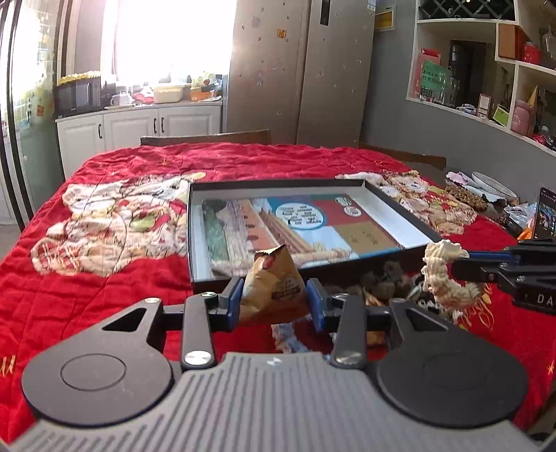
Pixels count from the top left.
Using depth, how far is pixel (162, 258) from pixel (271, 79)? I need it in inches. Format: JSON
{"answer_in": 55.0}
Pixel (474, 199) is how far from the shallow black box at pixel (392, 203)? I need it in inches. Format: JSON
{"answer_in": 18.3}
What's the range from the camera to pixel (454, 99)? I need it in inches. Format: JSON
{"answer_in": 41.8}
